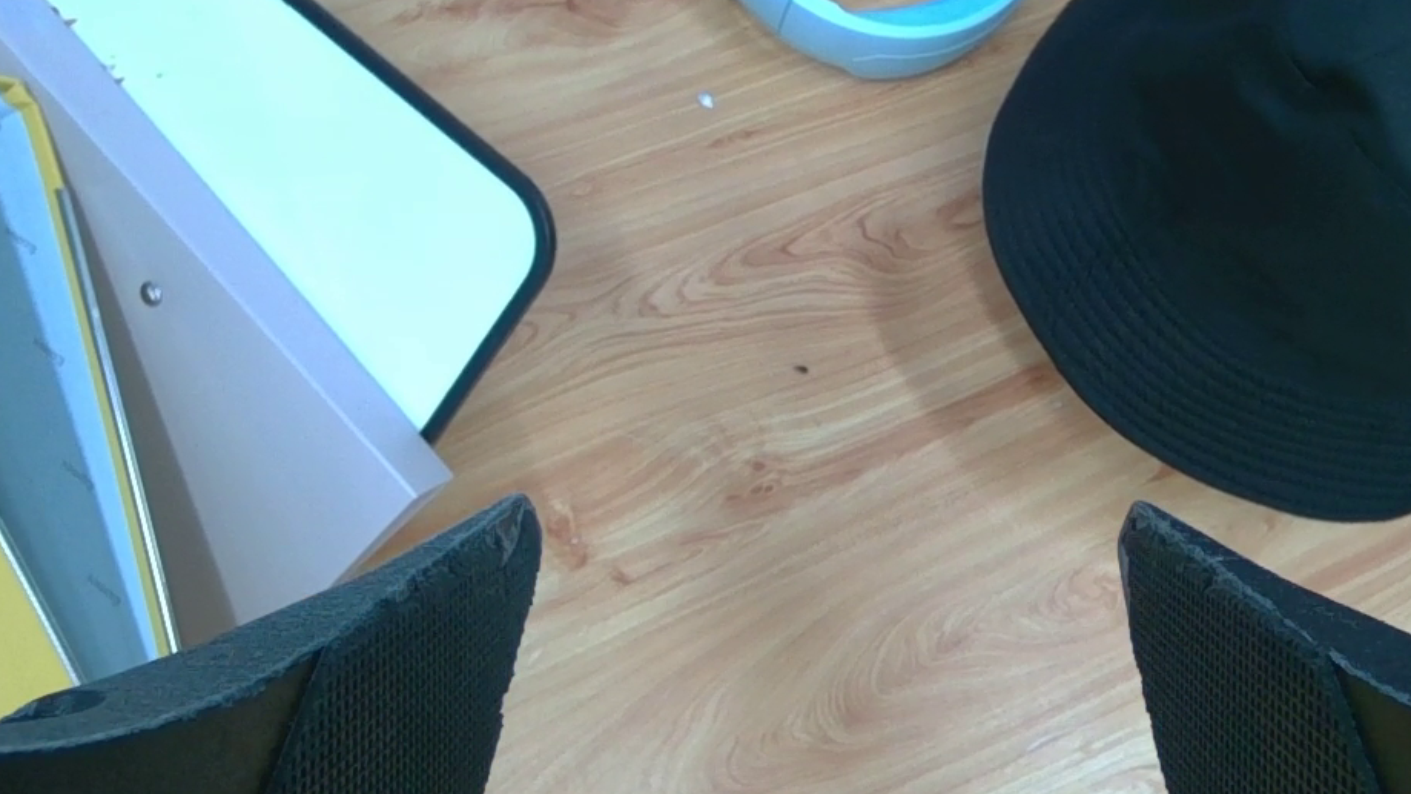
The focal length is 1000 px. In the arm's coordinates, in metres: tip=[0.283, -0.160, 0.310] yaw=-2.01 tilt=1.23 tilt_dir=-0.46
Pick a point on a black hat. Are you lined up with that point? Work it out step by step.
Black hat: at (1402, 114)
Spot straight below the gripper: (784, 677)
Offset right in the image ≈ 0.156 m
Offset up in the image ≈ 0.129 m
Image right, in the arm's axes = (cos(yaw), sin(yaw)) = (cos(-2.01), sin(-2.01)) = (-0.425, -0.905)
Image up, in the arm's axes = (-sin(yaw), cos(yaw)) = (0.905, -0.425)
Move = offset right * image right + offset up * image up = 0.156 * (-0.425, -0.905) + 0.129 * (0.905, -0.425) = (0.050, -0.196) m
Target = tip + move = (0.283, -0.160) + (0.050, -0.196) = (0.333, -0.356) m
Distance to move = sqrt(0.050^2 + (-0.196)^2) = 0.202 m
Lined up (within 0.02 m)? 0.202 >= 0.02, so no
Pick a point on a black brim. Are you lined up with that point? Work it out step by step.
Black brim: at (1327, 449)
Spot straight below the gripper: (784, 677)
Offset right in the image ≈ 0.194 m
Offset up in the image ≈ 0.074 m
Image right, in the arm's axes = (cos(yaw), sin(yaw)) = (cos(-2.01), sin(-2.01)) = (-0.425, -0.905)
Image up, in the arm's axes = (-sin(yaw), cos(yaw)) = (0.905, -0.425)
Move = offset right * image right + offset up * image up = 0.194 * (-0.425, -0.905) + 0.074 * (0.905, -0.425) = (-0.015, -0.207) m
Target = tip + move = (0.283, -0.160) + (-0.015, -0.207) = (0.268, -0.367) m
Distance to move = sqrt((-0.015)^2 + (-0.207)^2) = 0.208 m
Lined up (within 0.02 m)? 0.208 >= 0.02, so no
